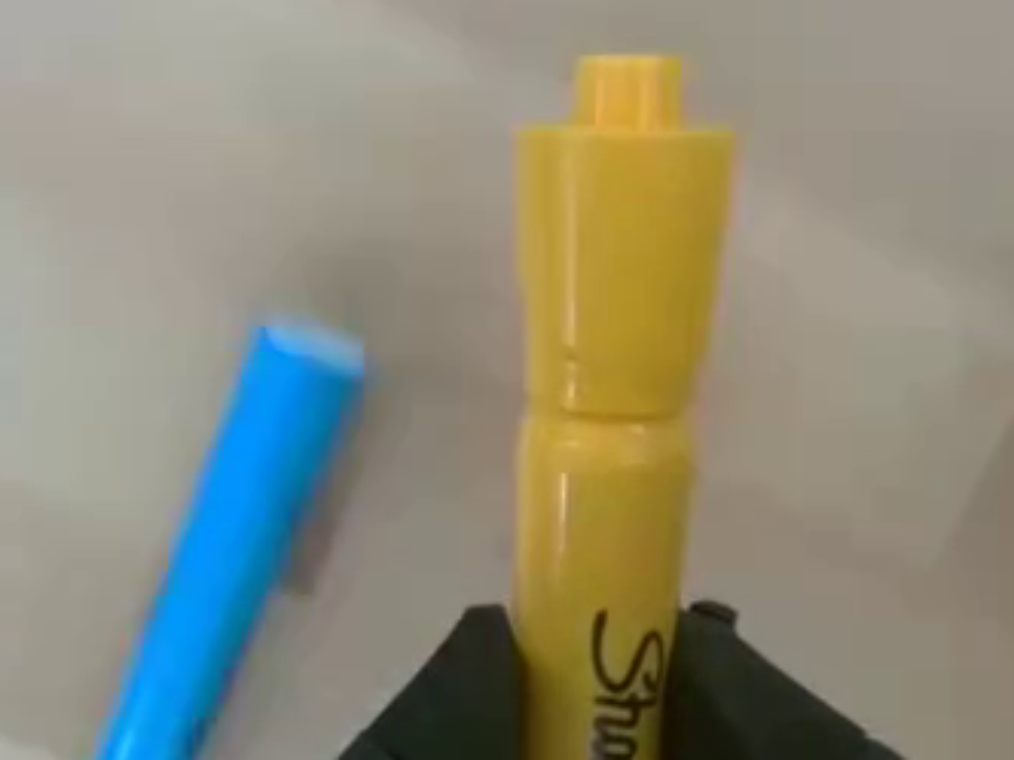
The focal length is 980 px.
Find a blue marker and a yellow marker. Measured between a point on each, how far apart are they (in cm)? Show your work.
Blue marker: at (303, 373), depth ≈ 14.5 cm
Yellow marker: at (621, 178), depth ≈ 7.8 cm
Difference across the image ≈ 3.9 cm
Depth difference = 14.5 - 7.8 = 6.7 cm
Distance = sqrt(difference across the image^2 + depth difference^2) = sqrt(3.9^2 + 6.7^2) = 7.8 cm
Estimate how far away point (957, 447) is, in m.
0.16
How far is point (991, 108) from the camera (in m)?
0.15
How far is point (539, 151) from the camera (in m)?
0.08
